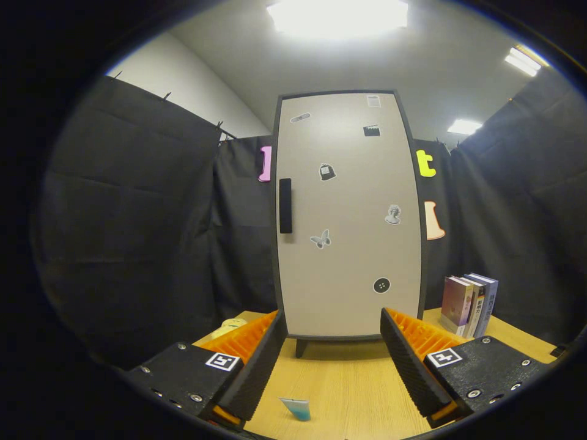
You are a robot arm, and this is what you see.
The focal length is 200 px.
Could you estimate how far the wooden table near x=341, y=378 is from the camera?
314 mm
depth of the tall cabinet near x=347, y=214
456 mm
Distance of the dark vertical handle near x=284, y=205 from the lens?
457 mm
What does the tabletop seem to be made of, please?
It seems to be made of light-coloured wood or a wood-effect material.
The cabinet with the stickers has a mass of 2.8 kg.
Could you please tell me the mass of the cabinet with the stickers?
2.8 kg
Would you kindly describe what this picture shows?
A gripper with orange and black fingers faces a pale, dark-edged cabinet decorated with stickers, standing on a wooden table with dark curtains behind it and some books to the right.
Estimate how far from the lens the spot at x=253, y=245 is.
1128 mm
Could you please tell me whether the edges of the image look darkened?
Yes, the corners and edges are black, leaving a rounded view in the middle.
